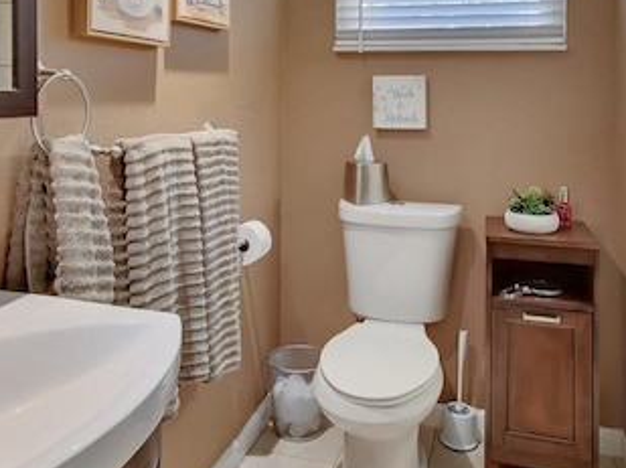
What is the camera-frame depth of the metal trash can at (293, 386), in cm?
243.4
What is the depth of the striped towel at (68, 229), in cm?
123.2
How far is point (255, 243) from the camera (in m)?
2.037
